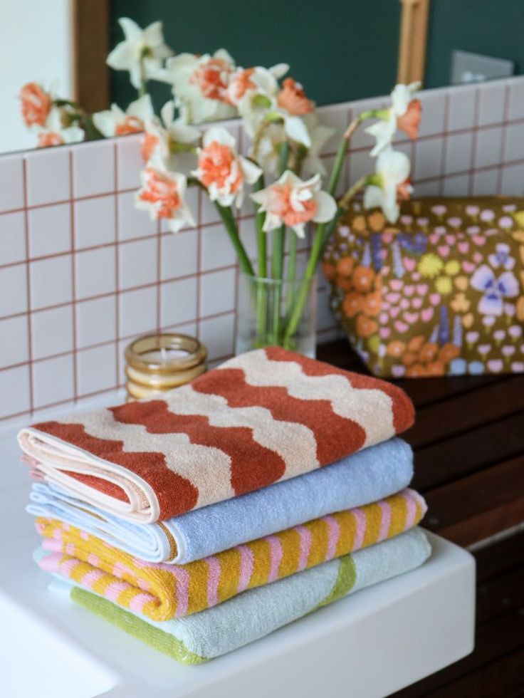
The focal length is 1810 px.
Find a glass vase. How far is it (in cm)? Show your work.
Position in the image: (276, 314)
Edges: (237, 308), (315, 320)
Size in the image = √((315 − 237)² + (320 − 308)²) = 79 px
Real size ≈ 9.0 cm
Depth = focal length × real size / size in the image = 1810 × 9.0 / 79 = 206.2 cm
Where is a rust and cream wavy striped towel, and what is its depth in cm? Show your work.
Position in the image: (218, 435)
Edges: (38, 472), (406, 395)
Size in the image = √((406 − 38)² + (472 − 395)²) = 376 px
Real size ≈ 33.8 cm
Depth = focal length × real size / size in the image = 1810 × 33.8 / 376 = 162.7 cm
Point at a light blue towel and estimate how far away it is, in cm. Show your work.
Position in the image: (267, 602)
Edges: (130, 633), (429, 553)
Size in the image = √((429 − 130)² + (633 − 553)²) = 310 px
Real size ≈ 27.1 cm
Depth = focal length × real size / size in the image = 1810 × 27.1 / 310 = 158.2 cm
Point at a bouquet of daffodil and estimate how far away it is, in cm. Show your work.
Position in the image: (259, 172)
Edges: (111, 52), (393, 220)
Size in the image = √((393 − 111)² + (220 − 52)²) = 328 px
Real size ≈ 36.2 cm
Depth = focal length × real size / size in the image = 1810 × 36.2 / 328 = 199.8 cm
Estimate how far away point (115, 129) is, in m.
1.97
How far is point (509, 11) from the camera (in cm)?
238.8
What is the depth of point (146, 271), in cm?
204.0
